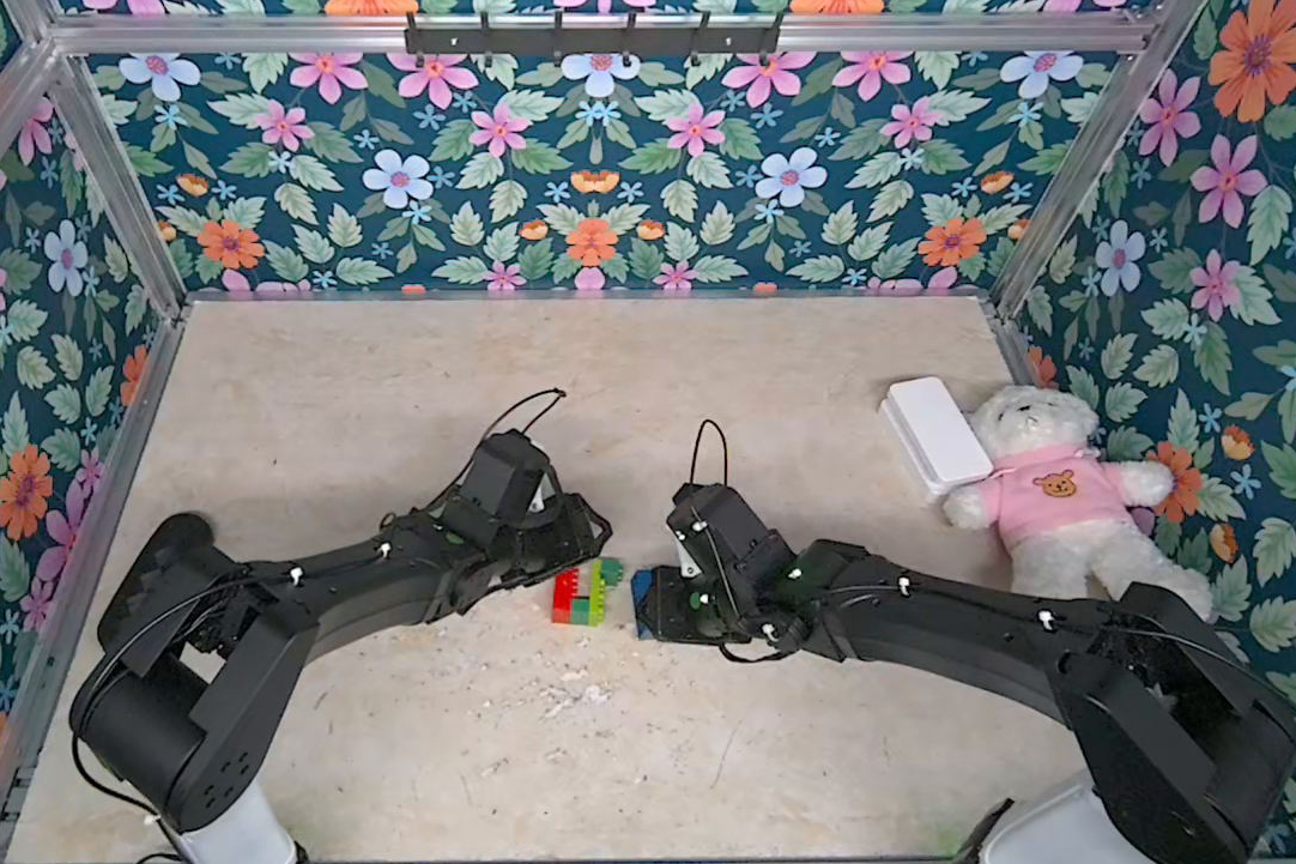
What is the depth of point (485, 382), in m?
1.14
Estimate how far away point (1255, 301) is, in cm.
84.4
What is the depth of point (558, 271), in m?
1.23
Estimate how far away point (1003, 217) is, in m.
1.16
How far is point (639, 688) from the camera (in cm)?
88.1
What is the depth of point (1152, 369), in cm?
98.3
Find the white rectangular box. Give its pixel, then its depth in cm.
(933, 436), 102.5 cm
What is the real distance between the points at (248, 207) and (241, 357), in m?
0.20
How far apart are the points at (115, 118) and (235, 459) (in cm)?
43.0
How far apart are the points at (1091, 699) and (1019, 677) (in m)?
0.06
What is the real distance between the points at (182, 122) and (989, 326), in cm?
108.1
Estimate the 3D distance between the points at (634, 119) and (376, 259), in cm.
40.5
